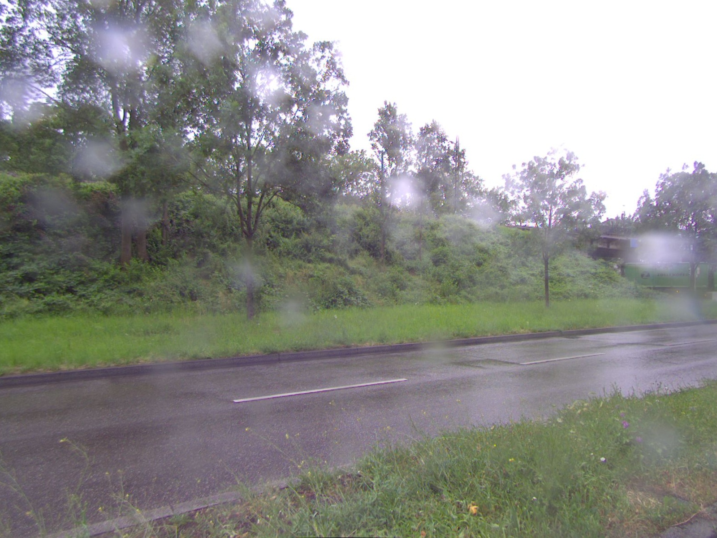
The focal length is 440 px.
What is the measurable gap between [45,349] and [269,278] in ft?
36.1

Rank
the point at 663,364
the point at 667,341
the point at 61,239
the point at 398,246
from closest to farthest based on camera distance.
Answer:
1. the point at 663,364
2. the point at 667,341
3. the point at 61,239
4. the point at 398,246

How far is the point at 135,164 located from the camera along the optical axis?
10.4 metres

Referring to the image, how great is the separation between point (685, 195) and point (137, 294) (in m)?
31.6

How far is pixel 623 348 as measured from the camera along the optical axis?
10.7 m

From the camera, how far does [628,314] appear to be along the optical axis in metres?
18.5

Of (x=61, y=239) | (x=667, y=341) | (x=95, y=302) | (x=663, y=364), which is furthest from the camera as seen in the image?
(x=61, y=239)

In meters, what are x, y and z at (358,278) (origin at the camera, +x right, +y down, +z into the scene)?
(-0.03, 0.44, 20.95)

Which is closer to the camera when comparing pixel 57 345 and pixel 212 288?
pixel 57 345

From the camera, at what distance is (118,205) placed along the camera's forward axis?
16.5 metres

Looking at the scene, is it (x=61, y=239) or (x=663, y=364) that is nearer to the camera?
(x=663, y=364)

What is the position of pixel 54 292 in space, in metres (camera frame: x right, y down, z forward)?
(-9.49, 0.73, 13.49)

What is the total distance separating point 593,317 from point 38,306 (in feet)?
61.8

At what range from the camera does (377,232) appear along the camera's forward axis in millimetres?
24226

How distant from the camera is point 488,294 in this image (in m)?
22.9

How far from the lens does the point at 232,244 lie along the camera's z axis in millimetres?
19817

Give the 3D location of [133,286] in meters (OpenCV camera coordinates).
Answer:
(-8.06, 0.59, 15.55)

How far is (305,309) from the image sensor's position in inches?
637

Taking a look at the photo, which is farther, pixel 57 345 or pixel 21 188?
pixel 21 188

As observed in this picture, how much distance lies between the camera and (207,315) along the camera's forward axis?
13627mm

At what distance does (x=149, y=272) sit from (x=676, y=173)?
31267 millimetres

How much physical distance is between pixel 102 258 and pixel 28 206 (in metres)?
4.75

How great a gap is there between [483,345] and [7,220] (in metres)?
17.7
